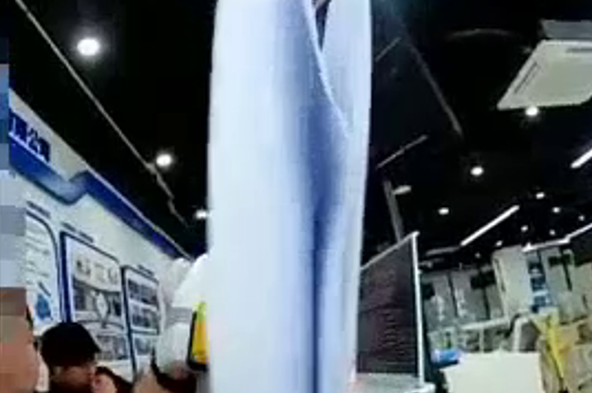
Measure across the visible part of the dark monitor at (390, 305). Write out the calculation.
Real span ≈ 22.4 cm
Edges: (390, 248), (390, 374)
Apparent span = 374 - 248 = 126 px
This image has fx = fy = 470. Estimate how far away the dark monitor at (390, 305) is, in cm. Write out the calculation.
Depth = focal length * real span / apparent span = 470 * 22.4 / 126 = 83.6 cm
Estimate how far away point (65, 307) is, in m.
2.504
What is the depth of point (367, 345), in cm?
91.1
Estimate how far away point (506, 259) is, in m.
4.916
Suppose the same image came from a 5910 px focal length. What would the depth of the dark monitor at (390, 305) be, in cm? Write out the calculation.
Depth = focal length * real span / apparent span = 5910 * 22.4 / 126 = 1050.7 cm
